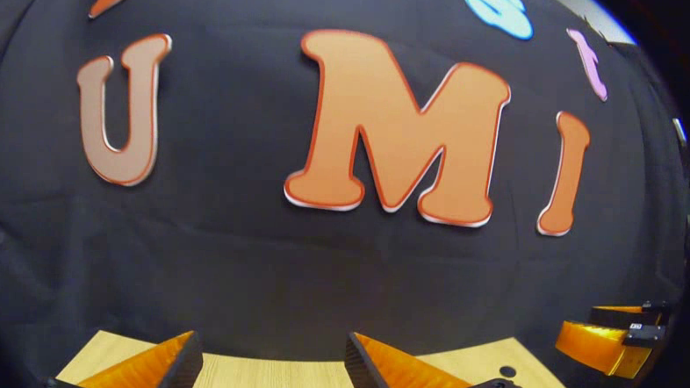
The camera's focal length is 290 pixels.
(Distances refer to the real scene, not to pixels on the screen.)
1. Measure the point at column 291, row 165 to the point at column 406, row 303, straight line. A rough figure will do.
I get 36 centimetres.
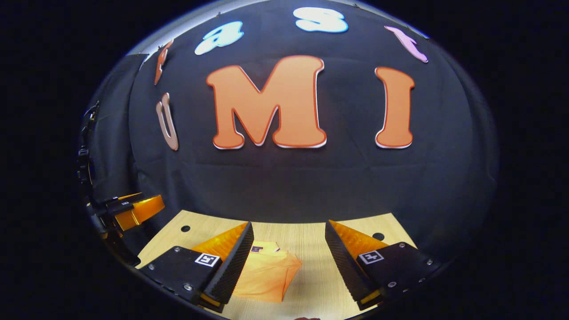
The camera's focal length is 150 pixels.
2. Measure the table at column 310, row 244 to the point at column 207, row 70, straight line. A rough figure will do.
I get 80 centimetres.
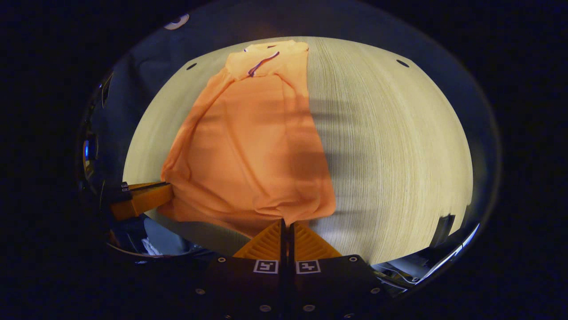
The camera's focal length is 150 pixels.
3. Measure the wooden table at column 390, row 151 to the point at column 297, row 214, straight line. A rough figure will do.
I get 17 centimetres.
